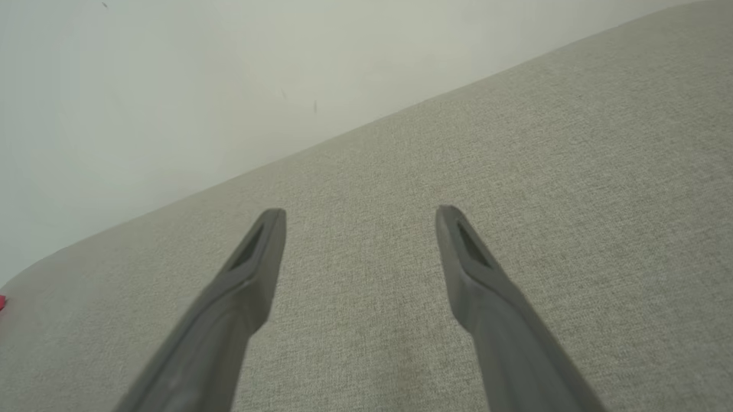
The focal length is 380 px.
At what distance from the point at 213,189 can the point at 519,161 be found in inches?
14.76

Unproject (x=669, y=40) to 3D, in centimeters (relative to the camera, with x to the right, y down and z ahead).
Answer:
(26.1, -14.4, 30.6)

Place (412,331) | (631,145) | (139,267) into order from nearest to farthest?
(412,331)
(631,145)
(139,267)

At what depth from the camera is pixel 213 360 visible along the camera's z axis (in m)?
0.068

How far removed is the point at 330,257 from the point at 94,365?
203 millimetres

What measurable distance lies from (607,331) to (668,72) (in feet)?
0.750

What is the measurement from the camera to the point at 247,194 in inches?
16.19

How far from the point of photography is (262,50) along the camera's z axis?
54.1 centimetres

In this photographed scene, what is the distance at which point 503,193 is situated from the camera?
0.781 feet

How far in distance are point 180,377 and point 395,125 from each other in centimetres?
36.3

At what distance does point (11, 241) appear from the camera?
0.745 m

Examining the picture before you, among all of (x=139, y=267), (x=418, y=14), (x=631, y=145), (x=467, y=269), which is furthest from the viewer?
(x=418, y=14)

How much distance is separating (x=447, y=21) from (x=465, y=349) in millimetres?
475

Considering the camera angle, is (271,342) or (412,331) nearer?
(412,331)

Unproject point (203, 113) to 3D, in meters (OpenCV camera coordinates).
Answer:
(-0.259, -0.148, 0.594)

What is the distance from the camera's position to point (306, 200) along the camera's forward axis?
1.115ft

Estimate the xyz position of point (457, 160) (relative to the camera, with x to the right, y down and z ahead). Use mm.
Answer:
(71, -36, 290)

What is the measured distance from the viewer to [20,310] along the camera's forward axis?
427mm

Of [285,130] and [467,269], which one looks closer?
[467,269]

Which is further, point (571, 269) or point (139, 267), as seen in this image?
point (139, 267)

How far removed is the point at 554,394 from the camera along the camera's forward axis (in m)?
0.058

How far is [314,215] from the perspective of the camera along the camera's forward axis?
31.2 centimetres

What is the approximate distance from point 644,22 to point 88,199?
2.892 feet
